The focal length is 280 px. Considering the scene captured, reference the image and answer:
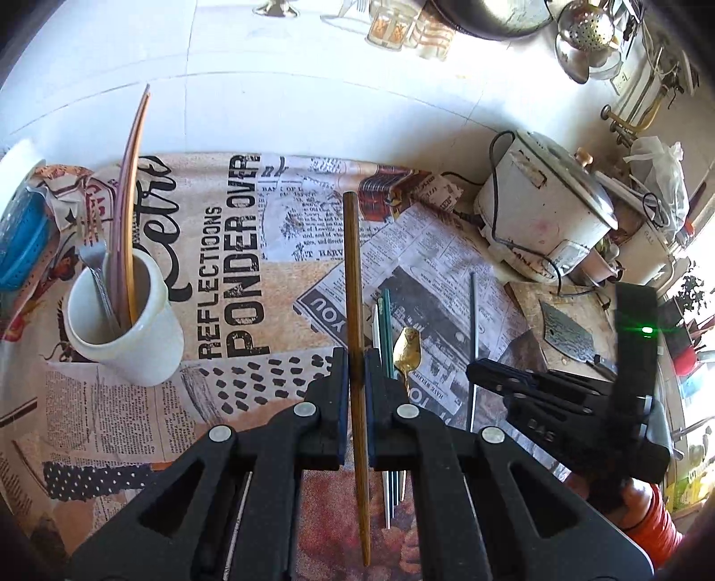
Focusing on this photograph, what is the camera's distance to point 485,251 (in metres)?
0.462

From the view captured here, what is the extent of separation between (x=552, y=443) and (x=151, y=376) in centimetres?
29.0

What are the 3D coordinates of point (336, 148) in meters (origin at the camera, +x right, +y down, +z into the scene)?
(-0.034, -0.215, 0.384)

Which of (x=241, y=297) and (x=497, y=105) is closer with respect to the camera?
(x=241, y=297)

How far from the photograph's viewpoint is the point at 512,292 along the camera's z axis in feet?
1.296

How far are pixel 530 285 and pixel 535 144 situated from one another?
24.4cm

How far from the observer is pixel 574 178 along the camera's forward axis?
11.34 inches

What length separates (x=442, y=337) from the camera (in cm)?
32.0

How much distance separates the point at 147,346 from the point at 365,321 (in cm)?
21.7

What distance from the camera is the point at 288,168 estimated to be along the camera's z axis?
13.76 inches

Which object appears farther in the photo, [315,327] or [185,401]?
[315,327]

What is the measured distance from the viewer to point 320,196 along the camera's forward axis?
1.312 feet

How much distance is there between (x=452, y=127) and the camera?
1.305 feet

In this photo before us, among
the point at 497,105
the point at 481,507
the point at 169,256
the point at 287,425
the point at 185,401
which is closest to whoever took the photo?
the point at 481,507

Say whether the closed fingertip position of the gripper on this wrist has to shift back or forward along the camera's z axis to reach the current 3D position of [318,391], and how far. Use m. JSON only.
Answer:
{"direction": "back", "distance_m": 0.040}

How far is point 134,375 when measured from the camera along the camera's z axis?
157 mm

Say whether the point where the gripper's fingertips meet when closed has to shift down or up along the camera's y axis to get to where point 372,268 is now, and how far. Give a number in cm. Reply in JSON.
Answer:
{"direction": "up", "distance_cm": 5.9}

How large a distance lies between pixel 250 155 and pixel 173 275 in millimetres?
184

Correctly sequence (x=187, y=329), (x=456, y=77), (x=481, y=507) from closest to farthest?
(x=481, y=507) → (x=187, y=329) → (x=456, y=77)

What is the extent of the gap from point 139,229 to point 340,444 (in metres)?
0.362

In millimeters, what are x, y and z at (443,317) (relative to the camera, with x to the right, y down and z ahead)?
(108, 37, 336)

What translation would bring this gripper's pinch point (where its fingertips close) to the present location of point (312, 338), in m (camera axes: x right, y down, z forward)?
(-0.045, 0.016, 0.140)

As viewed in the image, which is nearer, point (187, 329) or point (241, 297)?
point (187, 329)

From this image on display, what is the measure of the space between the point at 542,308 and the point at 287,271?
0.409 meters

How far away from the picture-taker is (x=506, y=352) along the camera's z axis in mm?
338

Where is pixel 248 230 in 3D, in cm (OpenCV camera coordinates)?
(-13.8, -7.2, 32.1)

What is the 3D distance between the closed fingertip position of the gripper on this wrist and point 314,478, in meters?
0.147
